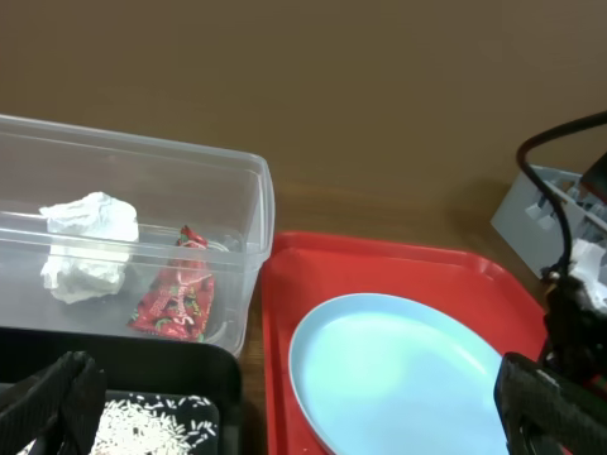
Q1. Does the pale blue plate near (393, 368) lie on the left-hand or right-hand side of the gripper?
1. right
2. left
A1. 1.

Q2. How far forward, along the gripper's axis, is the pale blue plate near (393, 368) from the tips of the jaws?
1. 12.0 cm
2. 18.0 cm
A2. 2.

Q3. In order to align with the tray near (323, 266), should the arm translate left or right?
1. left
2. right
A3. 2.

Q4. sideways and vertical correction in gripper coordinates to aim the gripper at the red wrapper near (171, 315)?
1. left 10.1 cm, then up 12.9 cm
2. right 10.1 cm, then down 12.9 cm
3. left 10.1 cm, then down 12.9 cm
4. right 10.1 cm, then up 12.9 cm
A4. 3.

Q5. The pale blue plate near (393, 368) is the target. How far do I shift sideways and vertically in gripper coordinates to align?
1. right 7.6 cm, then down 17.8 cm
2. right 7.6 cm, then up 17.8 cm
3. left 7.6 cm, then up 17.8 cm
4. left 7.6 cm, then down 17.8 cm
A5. 1.

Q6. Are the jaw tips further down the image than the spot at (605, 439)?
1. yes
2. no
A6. 2.

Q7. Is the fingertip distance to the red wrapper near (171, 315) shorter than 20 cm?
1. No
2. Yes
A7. 1.

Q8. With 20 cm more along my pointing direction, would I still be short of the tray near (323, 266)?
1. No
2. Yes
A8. 2.

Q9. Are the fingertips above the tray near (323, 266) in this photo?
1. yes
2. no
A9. 2.

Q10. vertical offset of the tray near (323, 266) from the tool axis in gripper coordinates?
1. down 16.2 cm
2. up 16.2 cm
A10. 1.

